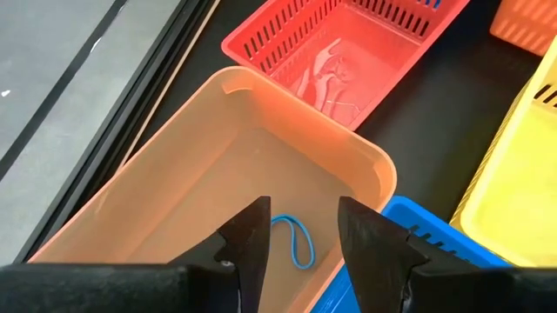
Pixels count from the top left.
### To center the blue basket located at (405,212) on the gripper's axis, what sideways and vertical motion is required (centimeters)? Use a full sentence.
To center the blue basket located at (405,212) on the tool axis, the gripper moves 5.4 cm to the right and 2.1 cm down.

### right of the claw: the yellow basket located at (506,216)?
Yes

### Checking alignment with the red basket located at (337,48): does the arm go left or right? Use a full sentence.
With the gripper as reference, the red basket located at (337,48) sits to the right.

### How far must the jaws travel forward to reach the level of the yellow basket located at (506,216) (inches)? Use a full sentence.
Looking down the gripper's axis, the fingertips are behind the yellow basket located at (506,216) by 2.6 in.

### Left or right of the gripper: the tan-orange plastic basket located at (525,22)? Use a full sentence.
Horizontally, the tan-orange plastic basket located at (525,22) is offset from the gripper to the right.

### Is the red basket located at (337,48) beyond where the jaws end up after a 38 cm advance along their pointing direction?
No

